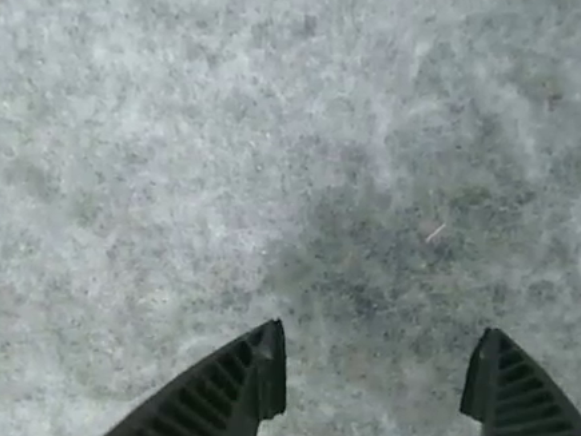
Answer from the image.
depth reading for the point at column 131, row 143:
14.6 centimeters.
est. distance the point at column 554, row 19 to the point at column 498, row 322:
6.9 centimeters.
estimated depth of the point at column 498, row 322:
13.3 centimeters.
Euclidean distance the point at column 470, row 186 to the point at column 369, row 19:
4.5 centimeters.
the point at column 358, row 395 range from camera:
13.6 centimeters.
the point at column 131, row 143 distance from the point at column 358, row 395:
7.9 centimeters.
